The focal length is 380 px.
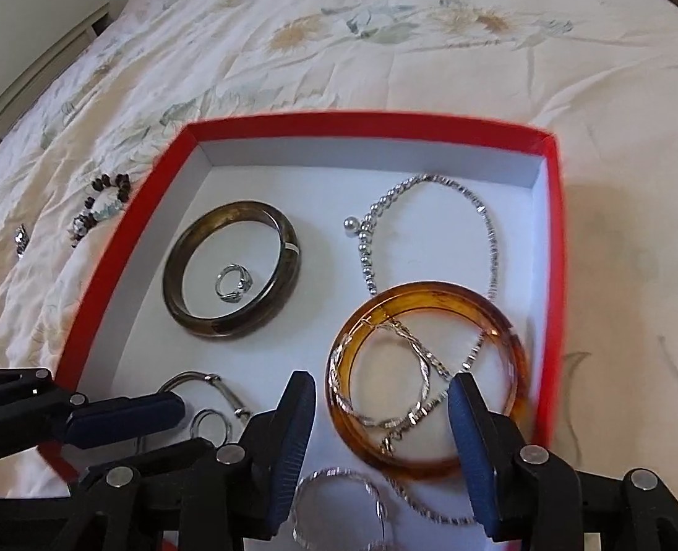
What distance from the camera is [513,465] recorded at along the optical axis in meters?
0.070

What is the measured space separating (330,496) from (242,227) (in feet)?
0.463

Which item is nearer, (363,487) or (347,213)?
(363,487)

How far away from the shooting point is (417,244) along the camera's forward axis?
172 millimetres

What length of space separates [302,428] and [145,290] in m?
0.144

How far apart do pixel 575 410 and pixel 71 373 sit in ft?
0.741

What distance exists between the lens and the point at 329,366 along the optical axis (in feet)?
0.486

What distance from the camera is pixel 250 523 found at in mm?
64

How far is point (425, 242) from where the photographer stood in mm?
171

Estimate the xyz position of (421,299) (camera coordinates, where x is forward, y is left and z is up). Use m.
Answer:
(0.151, -0.033, -0.010)

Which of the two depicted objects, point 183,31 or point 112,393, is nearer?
point 112,393

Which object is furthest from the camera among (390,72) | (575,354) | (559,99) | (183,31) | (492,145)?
(183,31)

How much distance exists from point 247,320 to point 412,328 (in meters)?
0.073

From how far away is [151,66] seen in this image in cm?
43.1

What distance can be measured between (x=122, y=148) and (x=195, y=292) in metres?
0.215

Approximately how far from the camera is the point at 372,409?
140mm

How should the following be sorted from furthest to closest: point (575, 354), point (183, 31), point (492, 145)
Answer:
point (183, 31), point (492, 145), point (575, 354)

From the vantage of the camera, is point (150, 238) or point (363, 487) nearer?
point (363, 487)

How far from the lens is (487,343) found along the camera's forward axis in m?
0.142

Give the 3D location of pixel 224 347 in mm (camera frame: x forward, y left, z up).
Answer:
(172, 54, -33)

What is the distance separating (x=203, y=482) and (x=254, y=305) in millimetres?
106

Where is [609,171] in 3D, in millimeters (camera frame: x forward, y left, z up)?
(151, -134, 54)

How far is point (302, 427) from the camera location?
3.97 inches
